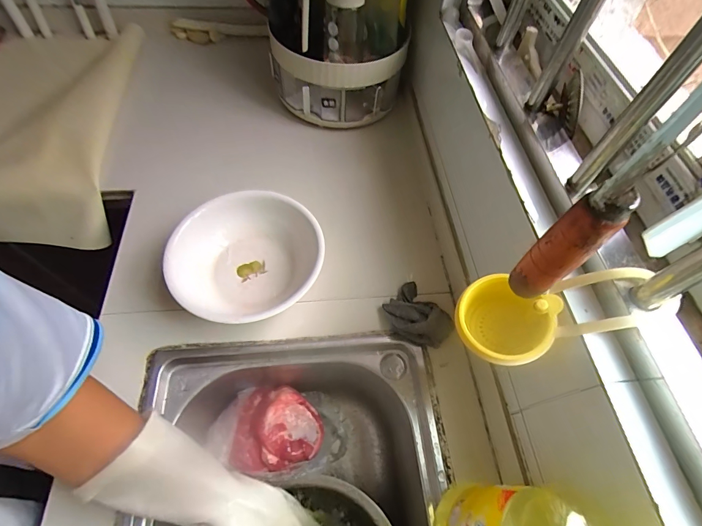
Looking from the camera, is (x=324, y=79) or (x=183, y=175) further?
(x=183, y=175)

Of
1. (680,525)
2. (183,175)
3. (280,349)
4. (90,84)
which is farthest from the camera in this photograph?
(183,175)

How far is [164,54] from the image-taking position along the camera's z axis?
0.889 metres

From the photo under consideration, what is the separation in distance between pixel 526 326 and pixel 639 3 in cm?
36.0

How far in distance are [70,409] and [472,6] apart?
75.1 centimetres

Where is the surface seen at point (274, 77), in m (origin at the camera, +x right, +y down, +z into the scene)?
(-0.170, -0.414, 0.792)

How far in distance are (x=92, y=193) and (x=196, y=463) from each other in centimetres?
51.1

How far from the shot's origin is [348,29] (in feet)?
2.138

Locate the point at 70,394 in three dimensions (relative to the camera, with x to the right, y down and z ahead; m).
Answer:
(-0.260, 0.121, 0.329)

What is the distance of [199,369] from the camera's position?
505 millimetres

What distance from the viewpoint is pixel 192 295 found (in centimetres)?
47.7

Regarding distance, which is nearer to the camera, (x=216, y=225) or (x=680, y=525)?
(x=680, y=525)

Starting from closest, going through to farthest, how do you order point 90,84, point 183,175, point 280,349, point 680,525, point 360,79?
point 680,525
point 280,349
point 360,79
point 90,84
point 183,175

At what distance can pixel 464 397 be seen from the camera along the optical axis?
49.6 cm

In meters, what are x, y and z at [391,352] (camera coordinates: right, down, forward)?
(0.060, 0.133, 0.529)

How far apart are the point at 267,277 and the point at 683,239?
0.485 m

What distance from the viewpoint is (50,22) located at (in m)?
0.855

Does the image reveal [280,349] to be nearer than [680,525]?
No

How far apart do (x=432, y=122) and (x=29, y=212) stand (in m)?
0.810

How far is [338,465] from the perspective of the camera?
23.50 inches

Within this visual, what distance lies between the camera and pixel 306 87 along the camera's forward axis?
2.146ft

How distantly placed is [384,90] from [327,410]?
616mm

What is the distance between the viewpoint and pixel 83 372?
0.341 m
